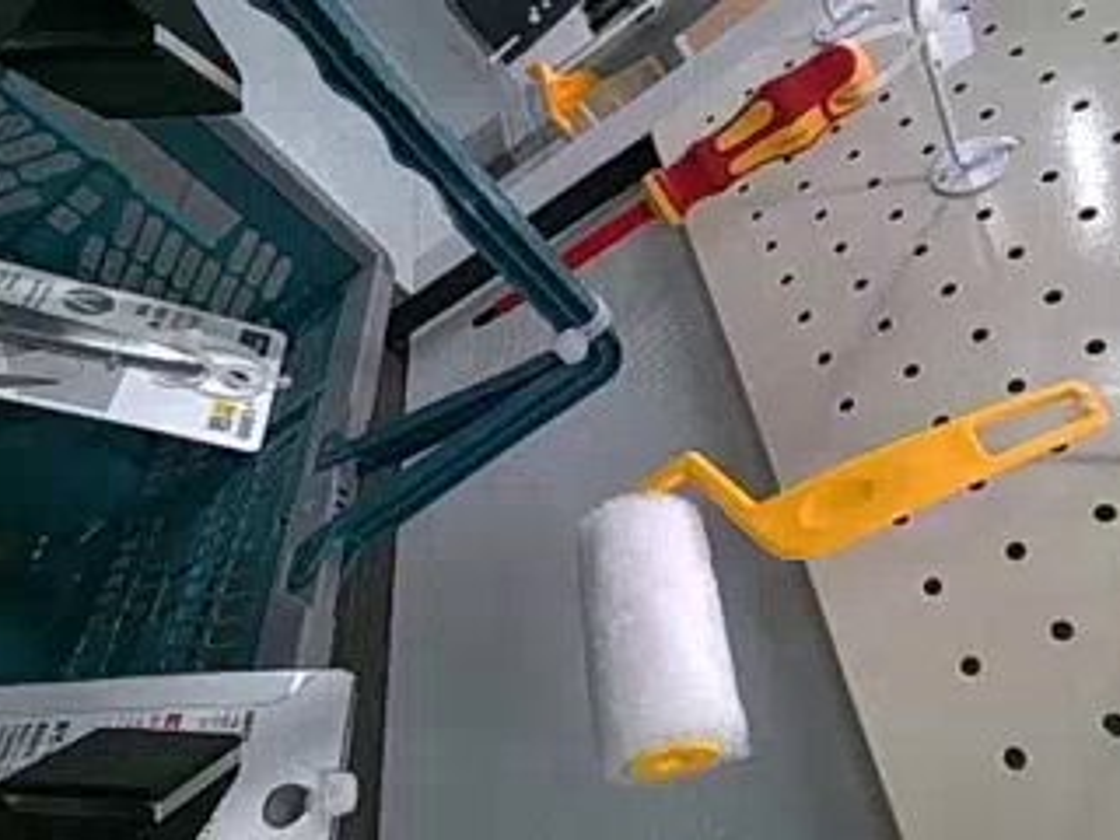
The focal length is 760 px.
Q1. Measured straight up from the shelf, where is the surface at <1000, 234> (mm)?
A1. around 28 mm

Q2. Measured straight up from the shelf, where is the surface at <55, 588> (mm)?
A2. around 179 mm

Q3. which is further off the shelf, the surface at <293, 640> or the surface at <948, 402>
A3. the surface at <293, 640>

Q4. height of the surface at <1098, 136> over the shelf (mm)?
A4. around 27 mm

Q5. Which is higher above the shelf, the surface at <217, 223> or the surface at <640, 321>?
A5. the surface at <217, 223>

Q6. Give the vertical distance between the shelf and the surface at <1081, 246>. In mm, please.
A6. around 27 mm

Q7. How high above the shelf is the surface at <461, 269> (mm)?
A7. around 24 mm

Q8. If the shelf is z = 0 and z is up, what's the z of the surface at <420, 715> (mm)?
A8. around 0 mm

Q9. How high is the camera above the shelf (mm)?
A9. around 286 mm

